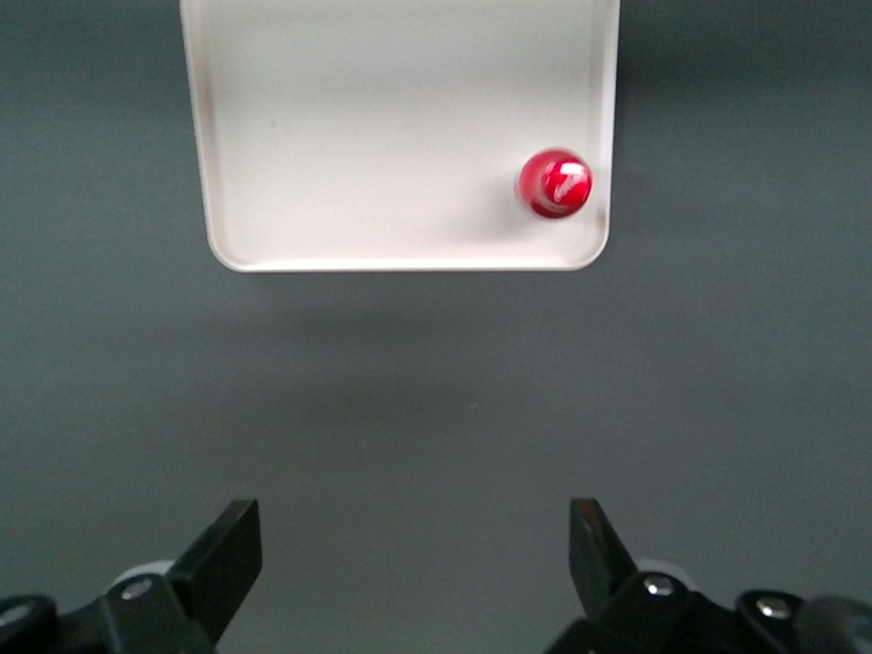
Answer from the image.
Alignment to the tray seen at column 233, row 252, two components please: lateral and vertical. Measure in m. Just the number. Count left and down as positive.
=> [0.198, -0.080]
Alignment to the coke bottle, two components please: lateral and vertical. Measure in m. Just the number. Use signs: + is left and down.
=> [-0.076, -0.118]
Work out how far the tray is from the camera's viewpoint. Measure in m. Just the number.
=> 0.516
